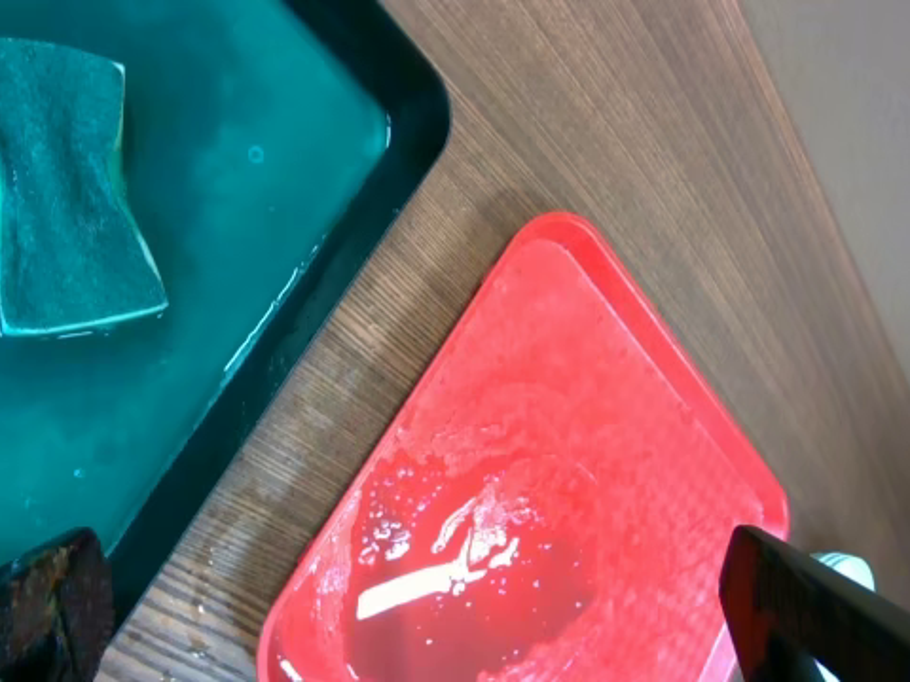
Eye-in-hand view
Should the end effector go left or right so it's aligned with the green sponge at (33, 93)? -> Left.
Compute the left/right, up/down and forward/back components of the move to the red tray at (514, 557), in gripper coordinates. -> Right by 5.8 centimeters, down by 20.1 centimeters, forward by 19.9 centimeters.
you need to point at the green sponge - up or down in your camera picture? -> Up.
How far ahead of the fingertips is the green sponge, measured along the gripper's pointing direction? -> Approx. 13.0 centimeters.
